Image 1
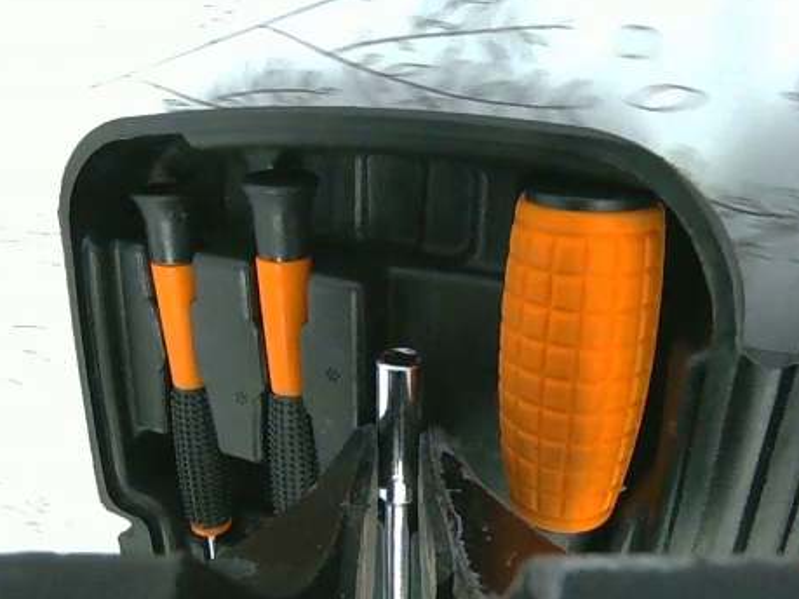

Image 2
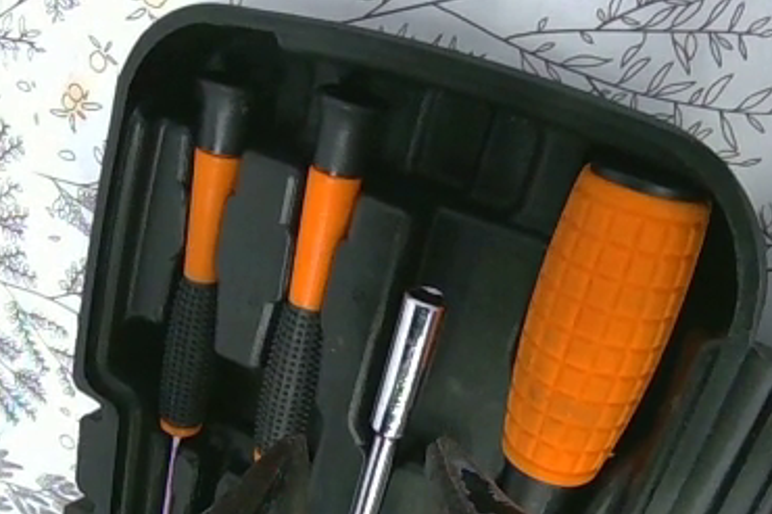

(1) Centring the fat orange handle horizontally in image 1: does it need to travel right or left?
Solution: left
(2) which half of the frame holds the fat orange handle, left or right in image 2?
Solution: right
